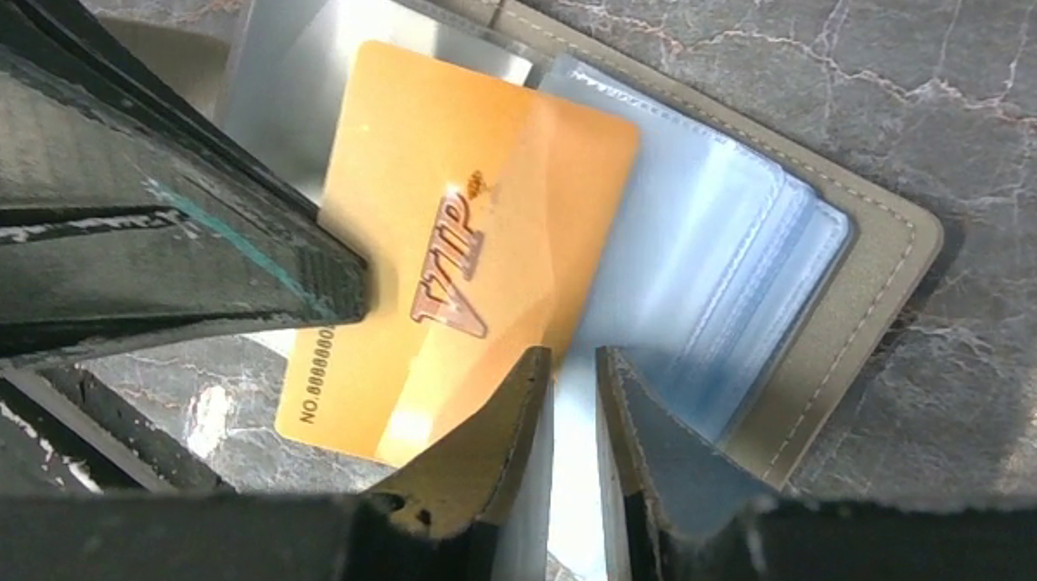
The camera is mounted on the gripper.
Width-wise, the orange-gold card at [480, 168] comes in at 47 millimeters.
